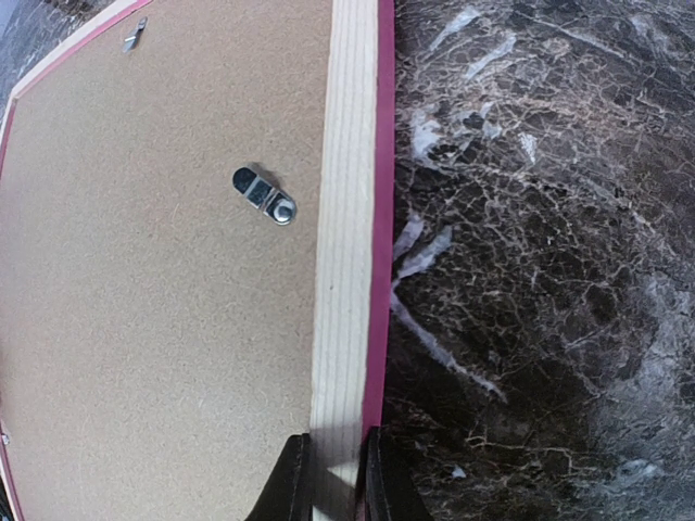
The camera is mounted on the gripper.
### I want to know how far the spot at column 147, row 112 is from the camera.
The camera sees the spot at column 147, row 112 at a depth of 139 millimeters.

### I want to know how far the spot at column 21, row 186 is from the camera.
The camera sees the spot at column 21, row 186 at a depth of 189 millimeters.

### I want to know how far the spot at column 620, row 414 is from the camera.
The camera sees the spot at column 620, row 414 at a depth of 76 millimeters.

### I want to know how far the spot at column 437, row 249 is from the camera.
The camera sees the spot at column 437, row 249 at a depth of 100 millimeters.

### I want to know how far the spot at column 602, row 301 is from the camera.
The camera sees the spot at column 602, row 301 at a depth of 82 millimeters.

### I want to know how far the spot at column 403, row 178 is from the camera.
The camera sees the spot at column 403, row 178 at a depth of 105 millimeters.

